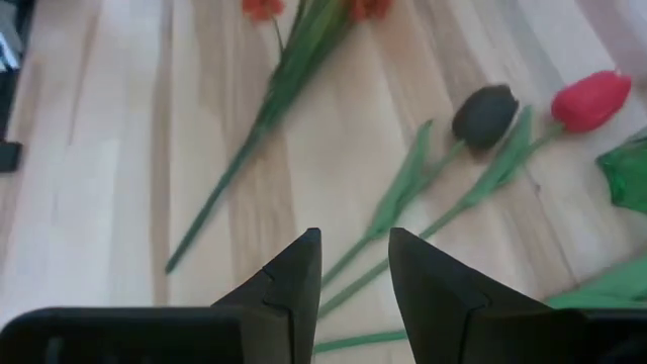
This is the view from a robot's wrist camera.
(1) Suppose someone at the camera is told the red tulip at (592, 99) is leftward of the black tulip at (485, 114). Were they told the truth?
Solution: no
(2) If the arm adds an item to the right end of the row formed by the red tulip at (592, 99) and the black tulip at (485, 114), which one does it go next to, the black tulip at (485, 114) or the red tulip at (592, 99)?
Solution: the red tulip
